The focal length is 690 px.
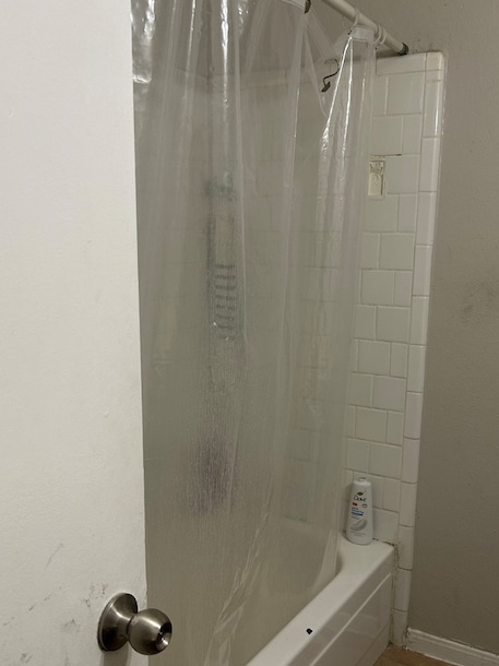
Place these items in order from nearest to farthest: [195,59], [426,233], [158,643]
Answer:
[158,643], [195,59], [426,233]

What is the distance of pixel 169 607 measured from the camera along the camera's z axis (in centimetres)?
138

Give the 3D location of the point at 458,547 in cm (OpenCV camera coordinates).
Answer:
(63, 65, 202)

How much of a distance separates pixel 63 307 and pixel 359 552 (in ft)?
5.55

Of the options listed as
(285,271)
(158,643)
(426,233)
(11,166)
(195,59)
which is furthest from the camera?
(426,233)

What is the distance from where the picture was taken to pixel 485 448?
1.95 meters

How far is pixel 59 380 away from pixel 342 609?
1.43 meters

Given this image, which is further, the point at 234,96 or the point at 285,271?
the point at 285,271

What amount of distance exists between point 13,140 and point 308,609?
1.53 meters

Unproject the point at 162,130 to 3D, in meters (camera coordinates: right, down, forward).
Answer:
(-0.15, -0.34, 1.18)

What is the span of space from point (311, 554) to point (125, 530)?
122cm

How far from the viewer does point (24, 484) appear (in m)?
0.57

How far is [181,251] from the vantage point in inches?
49.4

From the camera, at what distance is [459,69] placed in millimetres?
1901

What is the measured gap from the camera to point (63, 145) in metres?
0.59

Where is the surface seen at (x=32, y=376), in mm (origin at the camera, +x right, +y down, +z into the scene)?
(-179, 36, 569)

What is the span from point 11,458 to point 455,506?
172 cm

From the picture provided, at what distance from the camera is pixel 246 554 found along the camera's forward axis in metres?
1.51

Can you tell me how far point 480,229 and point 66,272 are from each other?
5.06ft

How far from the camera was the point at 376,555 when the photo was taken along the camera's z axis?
2.05 meters

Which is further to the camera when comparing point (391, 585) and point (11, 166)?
point (391, 585)

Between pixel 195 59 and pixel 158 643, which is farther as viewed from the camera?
pixel 195 59

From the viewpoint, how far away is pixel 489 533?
1.97 metres
